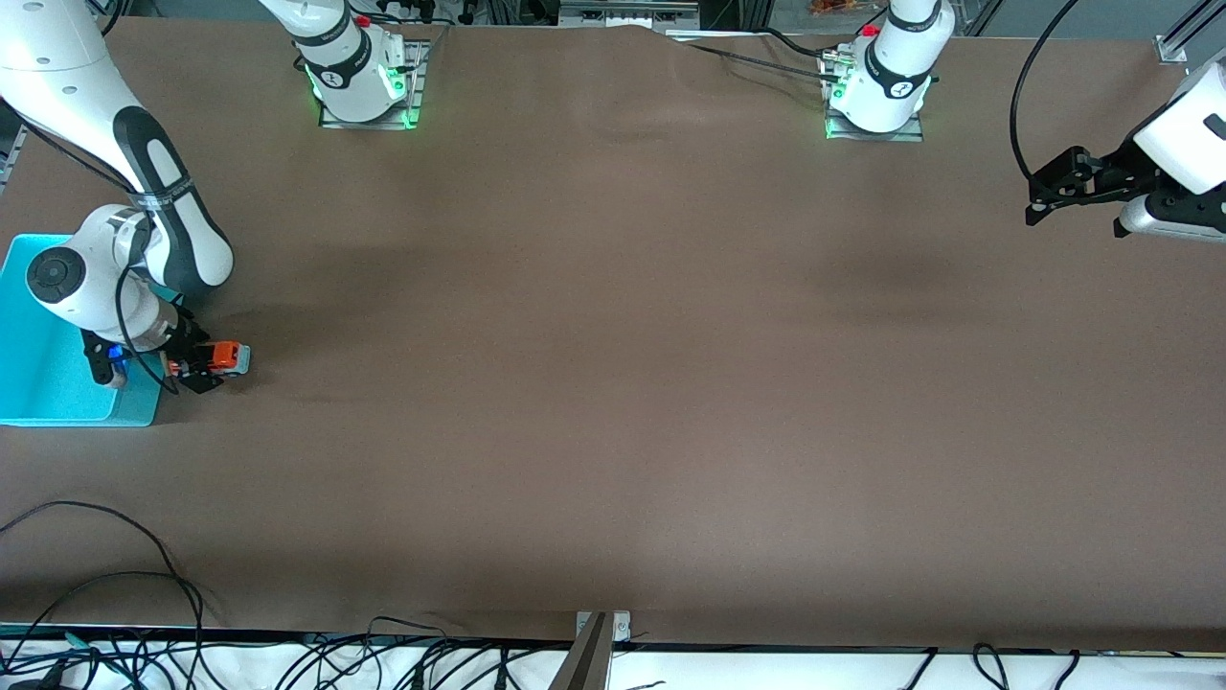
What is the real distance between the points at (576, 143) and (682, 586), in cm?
83.3
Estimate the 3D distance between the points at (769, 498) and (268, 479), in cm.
82.4
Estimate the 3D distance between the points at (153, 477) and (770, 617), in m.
1.027
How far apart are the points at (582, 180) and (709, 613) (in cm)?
80.1
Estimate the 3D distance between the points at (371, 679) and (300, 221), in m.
0.810
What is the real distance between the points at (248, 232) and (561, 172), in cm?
60.2
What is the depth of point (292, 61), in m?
1.286
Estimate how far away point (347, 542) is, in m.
0.998
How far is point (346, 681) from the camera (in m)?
0.942
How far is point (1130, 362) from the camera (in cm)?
110.0
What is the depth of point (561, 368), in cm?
109.2
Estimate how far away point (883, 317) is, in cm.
112.4
